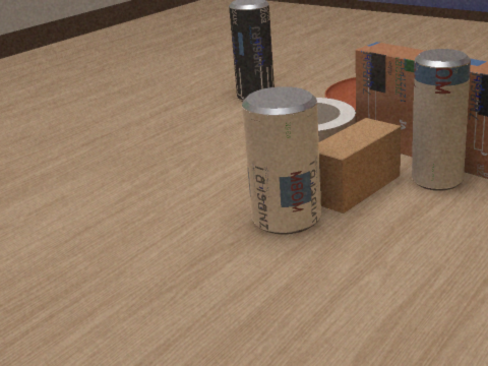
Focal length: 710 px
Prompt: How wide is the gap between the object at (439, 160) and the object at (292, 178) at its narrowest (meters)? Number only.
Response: 0.11

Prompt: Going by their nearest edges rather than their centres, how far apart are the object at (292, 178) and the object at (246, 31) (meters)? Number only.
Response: 0.30

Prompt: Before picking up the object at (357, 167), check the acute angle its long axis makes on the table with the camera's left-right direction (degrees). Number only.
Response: 47

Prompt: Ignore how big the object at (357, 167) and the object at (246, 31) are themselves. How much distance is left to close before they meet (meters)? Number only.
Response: 0.25

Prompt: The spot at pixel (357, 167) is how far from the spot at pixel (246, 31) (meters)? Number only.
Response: 0.34

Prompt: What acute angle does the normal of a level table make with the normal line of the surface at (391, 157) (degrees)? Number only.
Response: 90

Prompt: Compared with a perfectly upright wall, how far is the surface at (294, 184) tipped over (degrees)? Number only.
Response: 0

